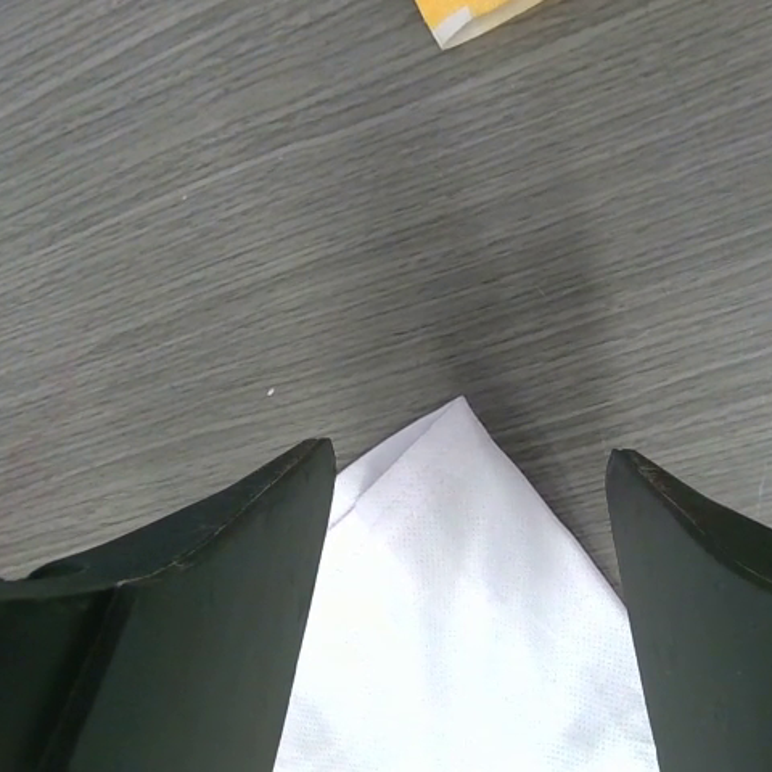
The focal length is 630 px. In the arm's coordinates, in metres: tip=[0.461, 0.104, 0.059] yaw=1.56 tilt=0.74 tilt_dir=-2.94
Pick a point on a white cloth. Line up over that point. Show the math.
White cloth: pixel (467, 647)
Spot straight below the gripper: (494, 425)
Error right in the image ≈ -0.008 m
Error up in the image ≈ -0.075 m
Image right, in the arm's axes = (cos(yaw), sin(yaw)) = (cos(1.56), sin(1.56)) = (0.011, 1.000)
Image up, in the arm's axes = (-sin(yaw), cos(yaw)) = (-1.000, 0.011)
Move = error right * image right + error up * image up = -0.008 * (0.011, 1.000) + (-0.075) * (-1.000, 0.011) = (0.075, -0.009) m
New position = tip + move = (0.461, 0.104) + (0.075, -0.009) = (0.536, 0.095) m
Distance to move = sqrt(0.075^2 + (-0.009)^2) = 0.076 m
Lined up to begin with (within 0.02 m)? 0.076 >= 0.02, so no
